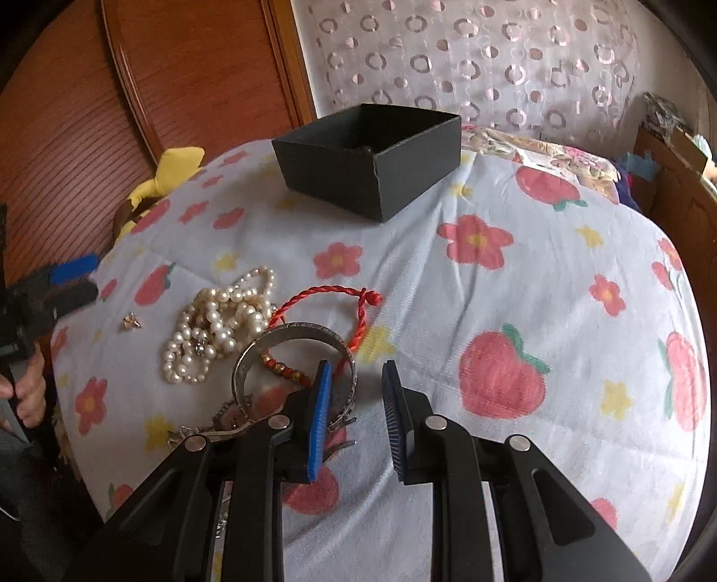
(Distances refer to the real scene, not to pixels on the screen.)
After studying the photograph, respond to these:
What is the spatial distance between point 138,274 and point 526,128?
2.12m

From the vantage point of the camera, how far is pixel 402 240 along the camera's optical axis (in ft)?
0.61

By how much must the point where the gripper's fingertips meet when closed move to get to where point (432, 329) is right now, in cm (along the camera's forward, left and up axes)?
(1.2, -3.9, 2.2)

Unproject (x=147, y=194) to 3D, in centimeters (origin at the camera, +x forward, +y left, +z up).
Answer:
(50.6, 52.9, 27.2)

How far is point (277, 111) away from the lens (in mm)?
985

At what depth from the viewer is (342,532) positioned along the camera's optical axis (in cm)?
8.7

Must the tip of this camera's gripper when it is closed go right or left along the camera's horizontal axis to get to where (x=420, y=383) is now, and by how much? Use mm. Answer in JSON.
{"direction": "right", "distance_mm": 29}

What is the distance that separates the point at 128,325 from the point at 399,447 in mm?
231

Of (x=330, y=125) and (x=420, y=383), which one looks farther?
(x=330, y=125)

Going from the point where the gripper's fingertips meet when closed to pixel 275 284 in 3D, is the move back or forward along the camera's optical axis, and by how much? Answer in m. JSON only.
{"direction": "forward", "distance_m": 0.048}

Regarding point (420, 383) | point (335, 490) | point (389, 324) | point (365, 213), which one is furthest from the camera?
point (365, 213)

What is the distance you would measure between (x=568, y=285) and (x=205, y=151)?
3.475ft

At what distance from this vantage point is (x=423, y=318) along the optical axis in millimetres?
146

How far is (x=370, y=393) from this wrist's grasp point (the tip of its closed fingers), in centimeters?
0.9

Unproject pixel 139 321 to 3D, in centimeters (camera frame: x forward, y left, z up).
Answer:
(17.9, 18.4, -1.6)

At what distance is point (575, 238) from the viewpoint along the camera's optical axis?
166mm

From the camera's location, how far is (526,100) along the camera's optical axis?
1175 millimetres

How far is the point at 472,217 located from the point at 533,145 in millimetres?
1088

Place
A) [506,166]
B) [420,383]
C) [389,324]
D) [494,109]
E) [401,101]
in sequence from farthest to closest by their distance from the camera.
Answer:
1. [401,101]
2. [494,109]
3. [506,166]
4. [389,324]
5. [420,383]

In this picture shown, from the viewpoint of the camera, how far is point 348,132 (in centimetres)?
26.6

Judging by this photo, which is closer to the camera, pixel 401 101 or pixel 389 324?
pixel 389 324

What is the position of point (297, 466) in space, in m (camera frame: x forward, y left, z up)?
(0.065, 0.016, -0.045)

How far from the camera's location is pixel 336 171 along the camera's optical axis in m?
0.19

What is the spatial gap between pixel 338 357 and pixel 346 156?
5.11 inches

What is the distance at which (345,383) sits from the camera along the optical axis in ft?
0.42

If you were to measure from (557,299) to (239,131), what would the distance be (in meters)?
1.15

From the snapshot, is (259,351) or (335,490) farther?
(259,351)
